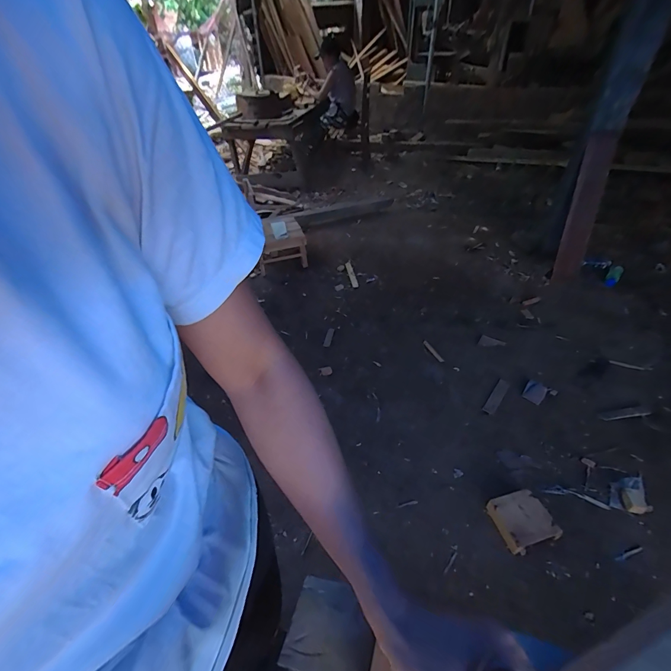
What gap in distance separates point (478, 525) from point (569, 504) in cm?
32.2

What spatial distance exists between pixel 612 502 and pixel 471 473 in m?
0.442

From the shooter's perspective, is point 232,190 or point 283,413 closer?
point 232,190

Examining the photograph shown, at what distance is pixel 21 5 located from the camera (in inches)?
4.65

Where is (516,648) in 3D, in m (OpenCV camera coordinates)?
(0.117, 0.201, 0.228)

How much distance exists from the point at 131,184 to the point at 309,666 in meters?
0.524

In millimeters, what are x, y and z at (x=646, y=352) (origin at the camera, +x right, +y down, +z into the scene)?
(1467, 82, 1669)

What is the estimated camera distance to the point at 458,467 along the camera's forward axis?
51.14 inches

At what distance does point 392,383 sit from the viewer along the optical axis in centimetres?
162.4

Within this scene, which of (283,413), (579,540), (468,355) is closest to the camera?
(283,413)

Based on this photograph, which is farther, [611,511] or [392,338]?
[392,338]

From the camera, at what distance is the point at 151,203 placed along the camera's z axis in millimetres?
174

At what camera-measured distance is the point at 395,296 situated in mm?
2138

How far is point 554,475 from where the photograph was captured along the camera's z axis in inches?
49.73

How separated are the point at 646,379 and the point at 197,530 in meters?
1.948

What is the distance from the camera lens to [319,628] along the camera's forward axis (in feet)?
1.446

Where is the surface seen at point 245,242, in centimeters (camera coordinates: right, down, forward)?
(-5.9, -6.0, 23.0)

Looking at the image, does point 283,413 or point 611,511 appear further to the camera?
point 611,511

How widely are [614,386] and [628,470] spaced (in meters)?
0.419

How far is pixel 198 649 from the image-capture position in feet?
0.903

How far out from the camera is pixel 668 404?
146.2 centimetres

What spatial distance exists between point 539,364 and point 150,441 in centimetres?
179.5

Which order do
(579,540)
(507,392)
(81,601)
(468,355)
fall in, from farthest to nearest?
(468,355)
(507,392)
(579,540)
(81,601)
